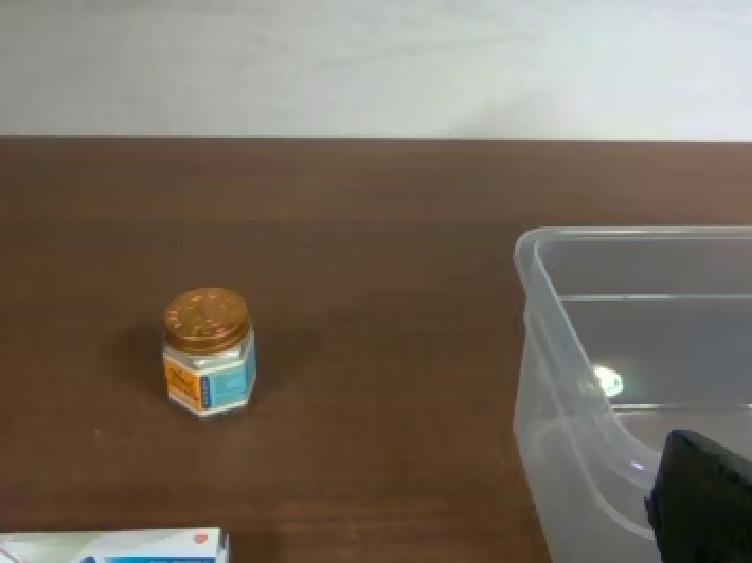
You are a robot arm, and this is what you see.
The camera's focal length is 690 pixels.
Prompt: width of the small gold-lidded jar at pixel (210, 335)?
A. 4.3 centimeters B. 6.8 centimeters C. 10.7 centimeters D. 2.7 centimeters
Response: A

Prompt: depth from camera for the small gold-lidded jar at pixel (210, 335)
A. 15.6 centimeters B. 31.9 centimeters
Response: B

